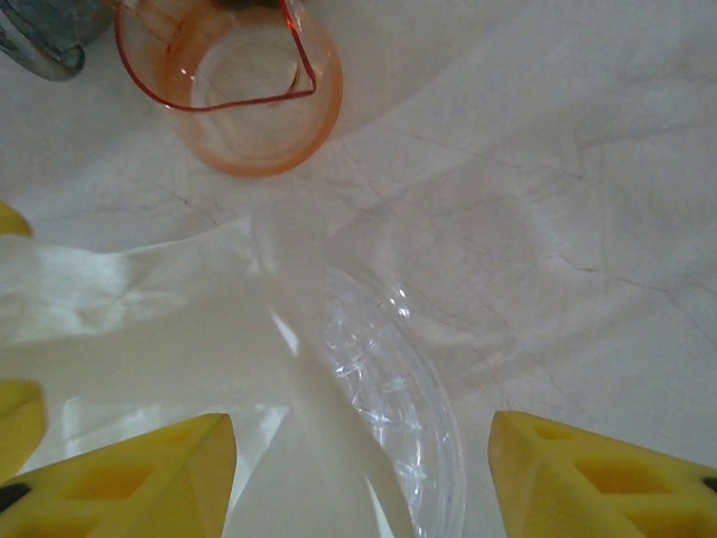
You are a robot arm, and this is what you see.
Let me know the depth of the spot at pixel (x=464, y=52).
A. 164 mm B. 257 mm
B. 257 mm
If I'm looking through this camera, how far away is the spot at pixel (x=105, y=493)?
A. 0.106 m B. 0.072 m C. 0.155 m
B. 0.072 m
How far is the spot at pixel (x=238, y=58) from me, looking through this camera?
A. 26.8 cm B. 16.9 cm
A. 26.8 cm
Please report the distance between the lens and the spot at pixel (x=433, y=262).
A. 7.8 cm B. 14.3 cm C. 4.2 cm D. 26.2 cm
D. 26.2 cm
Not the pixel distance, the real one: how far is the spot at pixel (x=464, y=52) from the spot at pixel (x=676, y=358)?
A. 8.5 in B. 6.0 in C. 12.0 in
A. 8.5 in
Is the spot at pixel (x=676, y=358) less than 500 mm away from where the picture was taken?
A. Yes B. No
A. Yes
